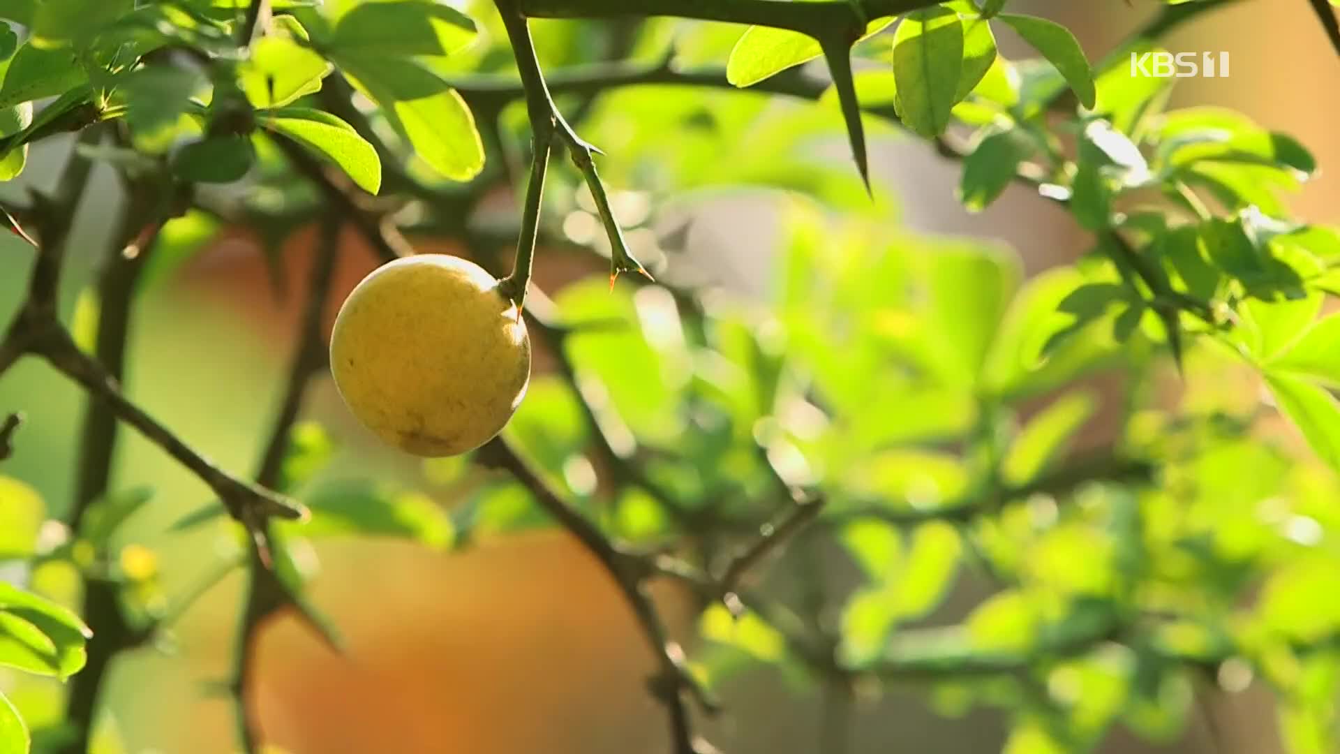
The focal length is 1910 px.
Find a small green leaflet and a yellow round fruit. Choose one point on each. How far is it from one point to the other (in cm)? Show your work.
Small green leaflet: at (777, 51), depth: about 36.9 cm
Yellow round fruit: at (430, 353), depth: about 35.4 cm
Gap in the image plane: about 8.8 cm
Depth gap = 36.9 - 35.4 = 1.5 cm
Total distance = sqrt(gap in the image plane^2 + depth gap^2) = sqrt(8.8^2 + 1.5^2) = 8.9 cm
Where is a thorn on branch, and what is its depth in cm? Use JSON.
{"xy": [764, 548], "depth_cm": 45.4}
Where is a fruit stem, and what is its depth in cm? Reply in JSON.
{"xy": [528, 223], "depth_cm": 34.5}
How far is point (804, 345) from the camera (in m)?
0.65
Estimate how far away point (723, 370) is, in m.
0.65
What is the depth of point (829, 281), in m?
0.67
